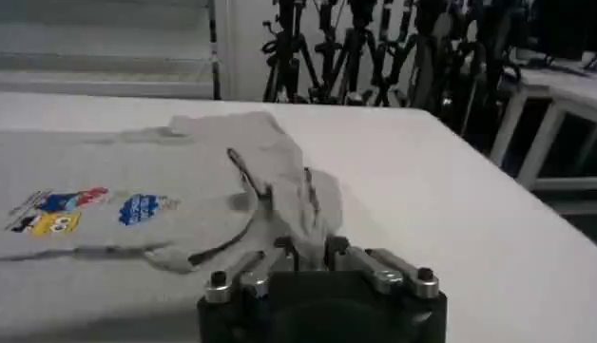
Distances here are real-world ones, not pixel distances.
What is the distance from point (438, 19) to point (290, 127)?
3.181 feet

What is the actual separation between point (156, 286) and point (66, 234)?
0.116 meters

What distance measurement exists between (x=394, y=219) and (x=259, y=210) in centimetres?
14.6

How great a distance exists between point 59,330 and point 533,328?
1.082 feet

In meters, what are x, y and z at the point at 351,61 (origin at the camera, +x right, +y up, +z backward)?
(0.200, 0.415, -1.190)

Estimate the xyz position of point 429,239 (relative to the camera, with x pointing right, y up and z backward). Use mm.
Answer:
(132, -69, -312)

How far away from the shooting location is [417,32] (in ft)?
4.410

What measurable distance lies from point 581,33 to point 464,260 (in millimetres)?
1372

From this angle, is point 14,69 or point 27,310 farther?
point 14,69

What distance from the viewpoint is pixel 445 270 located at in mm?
276

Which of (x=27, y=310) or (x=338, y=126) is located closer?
(x=27, y=310)

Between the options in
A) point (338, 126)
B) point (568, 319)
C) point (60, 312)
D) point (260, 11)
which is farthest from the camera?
point (260, 11)

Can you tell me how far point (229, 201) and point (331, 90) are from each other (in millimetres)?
975

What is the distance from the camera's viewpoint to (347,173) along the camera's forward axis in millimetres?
427

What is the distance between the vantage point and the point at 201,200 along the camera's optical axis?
0.331m

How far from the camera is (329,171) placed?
0.426m

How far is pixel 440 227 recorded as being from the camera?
331 millimetres

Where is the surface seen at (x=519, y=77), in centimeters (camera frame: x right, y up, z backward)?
(78.3, 33.3, -109.6)

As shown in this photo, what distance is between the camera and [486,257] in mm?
294

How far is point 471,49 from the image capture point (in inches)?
49.56

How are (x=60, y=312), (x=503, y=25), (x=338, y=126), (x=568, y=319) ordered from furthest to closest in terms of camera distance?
(x=503, y=25) > (x=338, y=126) > (x=568, y=319) > (x=60, y=312)

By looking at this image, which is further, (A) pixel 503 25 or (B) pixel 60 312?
(A) pixel 503 25

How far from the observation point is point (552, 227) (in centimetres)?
33.9
